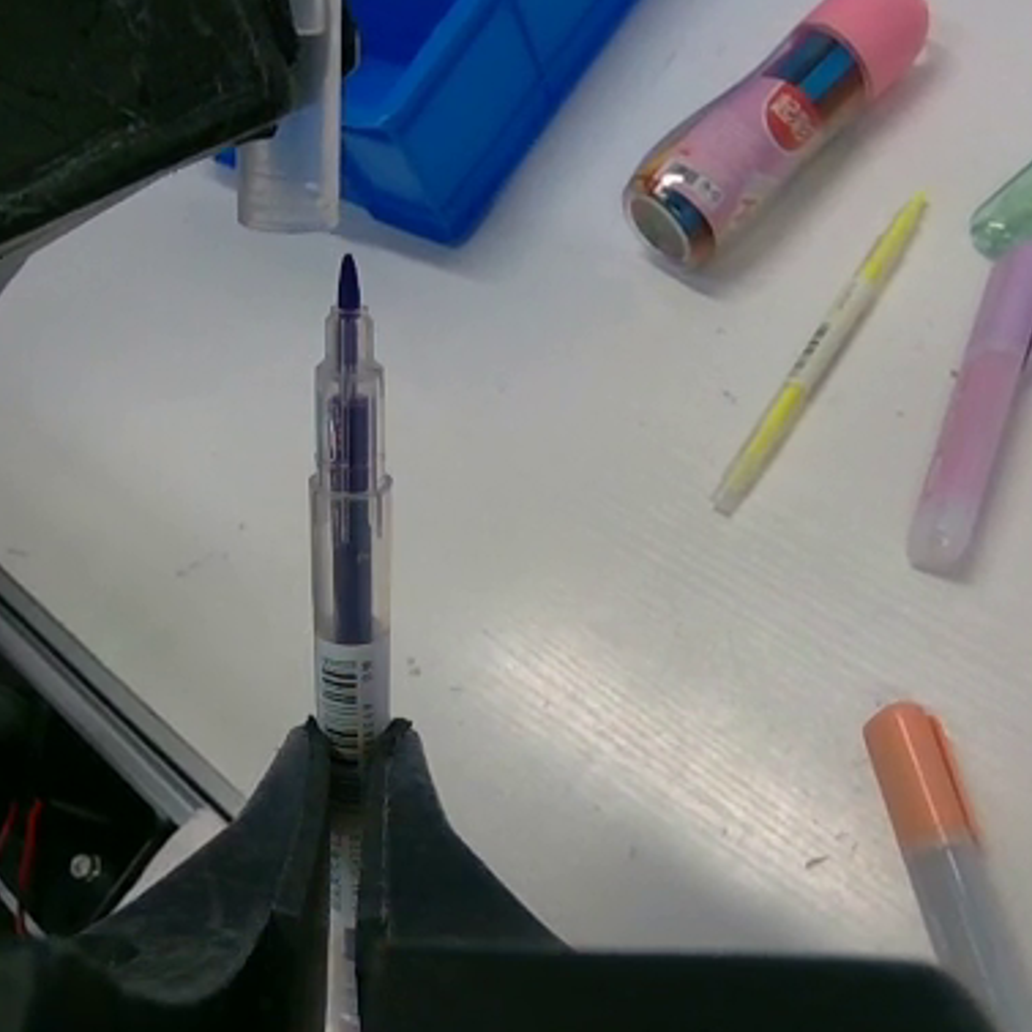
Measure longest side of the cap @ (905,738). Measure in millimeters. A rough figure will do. approx. 43 mm
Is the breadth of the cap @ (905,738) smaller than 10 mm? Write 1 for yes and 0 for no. 0
